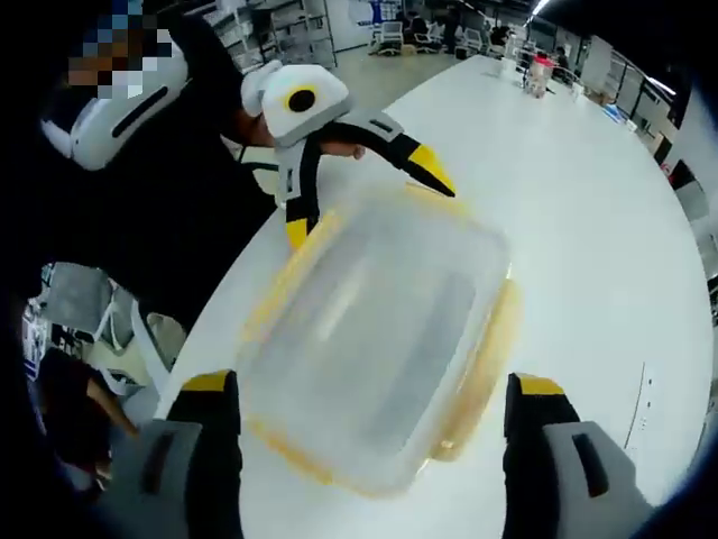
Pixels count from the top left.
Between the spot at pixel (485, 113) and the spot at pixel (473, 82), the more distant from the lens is the spot at pixel (473, 82).
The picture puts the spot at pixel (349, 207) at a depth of twelve inches.
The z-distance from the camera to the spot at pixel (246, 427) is seven inches.
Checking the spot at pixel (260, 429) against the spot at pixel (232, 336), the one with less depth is the spot at pixel (260, 429).
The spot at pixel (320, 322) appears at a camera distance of nine inches.
